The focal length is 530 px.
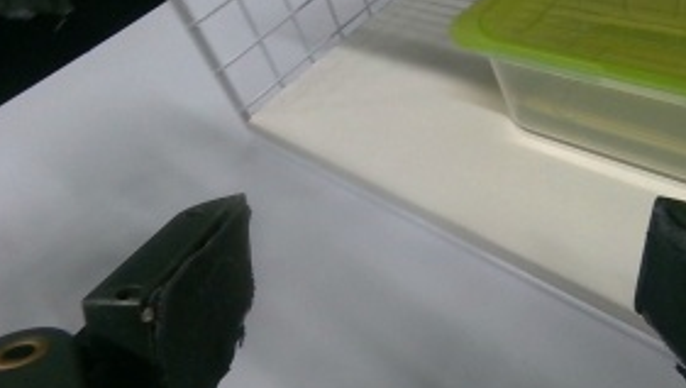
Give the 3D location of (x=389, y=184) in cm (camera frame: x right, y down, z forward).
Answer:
(2.0, -0.4, 22.7)

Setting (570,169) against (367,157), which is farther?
(367,157)

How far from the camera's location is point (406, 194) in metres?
0.220

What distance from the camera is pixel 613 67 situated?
0.159 metres

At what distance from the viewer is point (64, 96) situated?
40.9 centimetres

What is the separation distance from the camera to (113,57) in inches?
16.91

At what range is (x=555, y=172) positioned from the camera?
203 mm

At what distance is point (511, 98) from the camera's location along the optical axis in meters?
0.210

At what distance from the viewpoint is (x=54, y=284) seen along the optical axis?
0.271 m

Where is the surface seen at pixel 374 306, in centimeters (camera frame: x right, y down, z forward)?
(1.3, 4.3, 20.5)

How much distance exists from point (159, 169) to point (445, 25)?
0.180 metres

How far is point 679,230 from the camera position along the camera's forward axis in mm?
78

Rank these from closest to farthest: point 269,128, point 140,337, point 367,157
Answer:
point 140,337
point 367,157
point 269,128

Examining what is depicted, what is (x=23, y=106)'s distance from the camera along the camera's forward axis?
0.419 m

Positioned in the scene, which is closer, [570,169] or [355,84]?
[570,169]

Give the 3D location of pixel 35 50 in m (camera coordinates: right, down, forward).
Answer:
(-0.297, -0.140, 0.547)

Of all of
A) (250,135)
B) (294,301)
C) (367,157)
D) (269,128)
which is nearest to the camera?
(294,301)

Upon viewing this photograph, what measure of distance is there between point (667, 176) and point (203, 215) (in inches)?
6.87

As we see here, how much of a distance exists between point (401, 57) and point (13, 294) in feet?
0.756

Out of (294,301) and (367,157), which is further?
(367,157)

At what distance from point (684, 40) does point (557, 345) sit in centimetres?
15.8

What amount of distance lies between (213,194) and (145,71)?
6.46 inches

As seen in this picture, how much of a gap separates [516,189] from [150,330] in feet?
0.548
